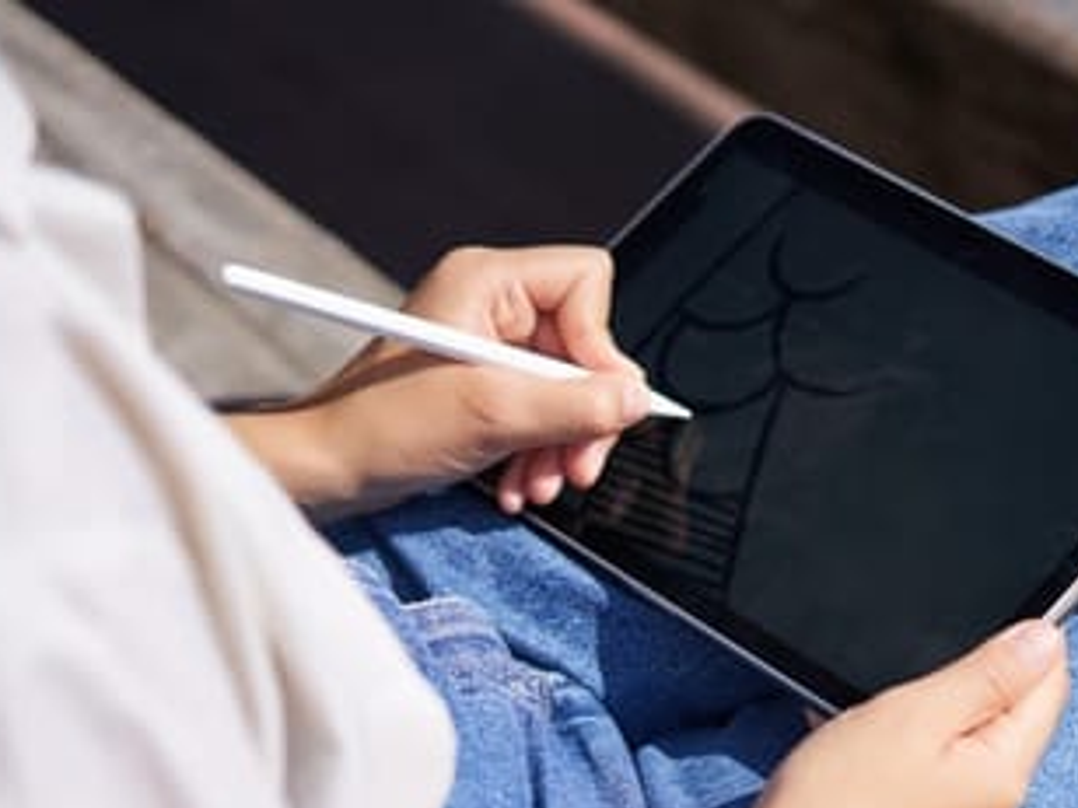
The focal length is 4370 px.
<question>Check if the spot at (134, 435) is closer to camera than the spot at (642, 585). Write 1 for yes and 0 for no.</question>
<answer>1</answer>
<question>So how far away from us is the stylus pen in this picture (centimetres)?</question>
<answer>The depth of the stylus pen is 140 centimeters.</answer>
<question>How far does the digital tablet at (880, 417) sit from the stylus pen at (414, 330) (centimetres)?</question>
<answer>Between the stylus pen at (414, 330) and the digital tablet at (880, 417), the distance is 17 centimeters.</answer>
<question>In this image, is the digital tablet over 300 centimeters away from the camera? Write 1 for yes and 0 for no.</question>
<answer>0</answer>
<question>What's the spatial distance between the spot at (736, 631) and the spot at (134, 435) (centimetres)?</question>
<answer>The spot at (736, 631) and the spot at (134, 435) are 40 centimeters apart.</answer>
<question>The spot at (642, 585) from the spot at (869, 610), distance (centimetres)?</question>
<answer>Going straight from the spot at (642, 585) to the spot at (869, 610) covers 8 centimeters.</answer>
